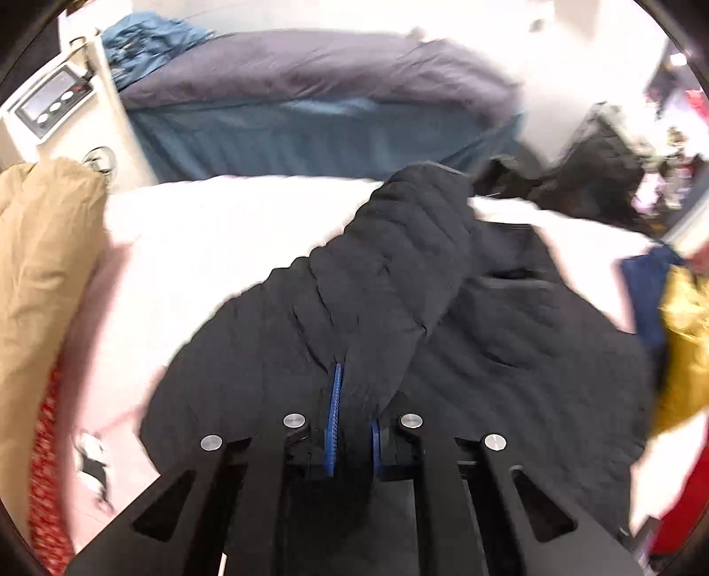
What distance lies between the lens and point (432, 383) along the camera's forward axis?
19.3 centimetres

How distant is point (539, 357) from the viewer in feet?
0.617

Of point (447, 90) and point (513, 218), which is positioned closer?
point (513, 218)

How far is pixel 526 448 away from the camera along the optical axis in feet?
0.484

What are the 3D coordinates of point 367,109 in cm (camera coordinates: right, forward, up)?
(3.4, 60.0, 49.5)

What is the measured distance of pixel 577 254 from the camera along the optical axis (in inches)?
12.74

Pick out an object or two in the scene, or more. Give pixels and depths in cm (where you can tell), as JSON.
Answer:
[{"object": "black quilted jacket", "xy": [510, 355], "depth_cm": 19.3}, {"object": "tan garment", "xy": [44, 266]}, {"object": "white appliance", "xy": [58, 102]}]

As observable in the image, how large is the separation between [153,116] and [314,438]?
4.035 ft

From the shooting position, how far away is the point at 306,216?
28.6 centimetres

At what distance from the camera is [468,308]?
21.5cm

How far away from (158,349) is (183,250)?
4.31 inches

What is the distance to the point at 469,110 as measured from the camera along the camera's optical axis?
0.522 meters

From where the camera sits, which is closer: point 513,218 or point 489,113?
point 513,218

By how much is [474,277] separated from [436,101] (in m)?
0.555

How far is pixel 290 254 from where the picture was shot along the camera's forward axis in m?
0.260

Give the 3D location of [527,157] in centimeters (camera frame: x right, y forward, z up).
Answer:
(71.0, 84.8, 57.3)

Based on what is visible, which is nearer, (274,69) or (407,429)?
(407,429)

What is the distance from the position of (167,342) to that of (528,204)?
0.518 metres
